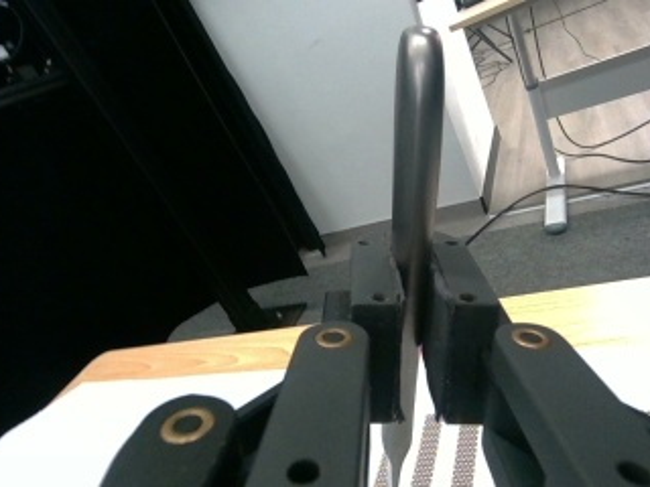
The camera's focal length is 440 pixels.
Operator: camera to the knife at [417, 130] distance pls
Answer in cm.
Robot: Somewhere near 7.9cm.
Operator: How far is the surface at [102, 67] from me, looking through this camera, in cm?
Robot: It's 133.6cm away.
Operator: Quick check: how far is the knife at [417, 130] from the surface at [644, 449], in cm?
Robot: It comes to 5.8cm.
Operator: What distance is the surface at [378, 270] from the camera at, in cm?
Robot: It's roughly 8.8cm from the lens.
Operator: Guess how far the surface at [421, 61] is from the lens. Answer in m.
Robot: The surface at [421, 61] sits about 0.076m away.
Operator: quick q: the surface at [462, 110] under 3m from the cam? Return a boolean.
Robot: True
